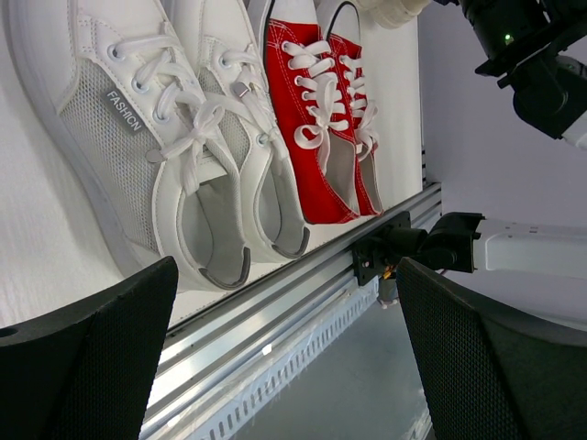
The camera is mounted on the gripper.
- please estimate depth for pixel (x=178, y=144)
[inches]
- Approximately 8.0 in.
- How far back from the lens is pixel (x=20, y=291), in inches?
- Approximately 8.5 in.
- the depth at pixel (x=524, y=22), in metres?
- Approximately 0.349 m.
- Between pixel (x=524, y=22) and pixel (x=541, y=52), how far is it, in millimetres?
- Approximately 35 mm.
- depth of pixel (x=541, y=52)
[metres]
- Approximately 0.344 m.
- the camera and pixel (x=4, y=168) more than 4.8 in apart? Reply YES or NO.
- YES.
